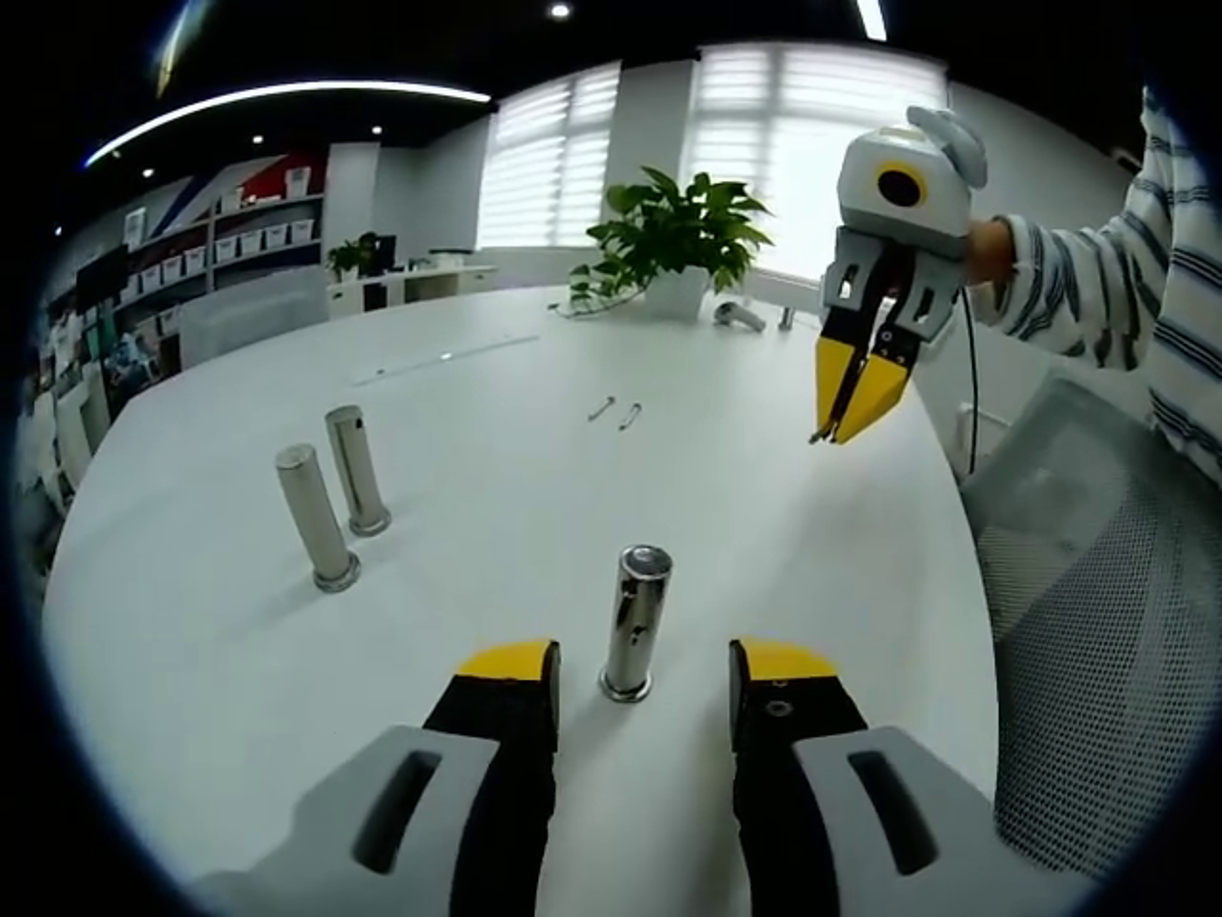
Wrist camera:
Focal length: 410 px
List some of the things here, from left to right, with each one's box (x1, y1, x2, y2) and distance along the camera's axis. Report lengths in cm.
white desk: [327, 266, 496, 319]; 201.9 cm
green potted plant: [327, 237, 372, 281]; 217.2 cm
green potted plant: [569, 166, 771, 319]; 75.4 cm

